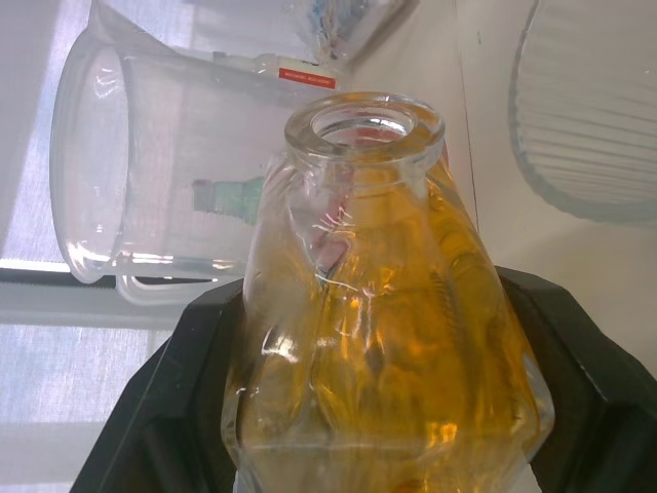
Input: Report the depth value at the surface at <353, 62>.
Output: around 53 cm
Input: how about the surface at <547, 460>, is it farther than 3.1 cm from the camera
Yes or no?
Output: yes
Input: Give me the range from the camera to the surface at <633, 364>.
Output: around 6 cm
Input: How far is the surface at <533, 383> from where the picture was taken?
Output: around 6 cm
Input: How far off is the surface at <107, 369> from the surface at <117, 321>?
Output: around 7 cm
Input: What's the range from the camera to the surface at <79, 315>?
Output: around 62 cm
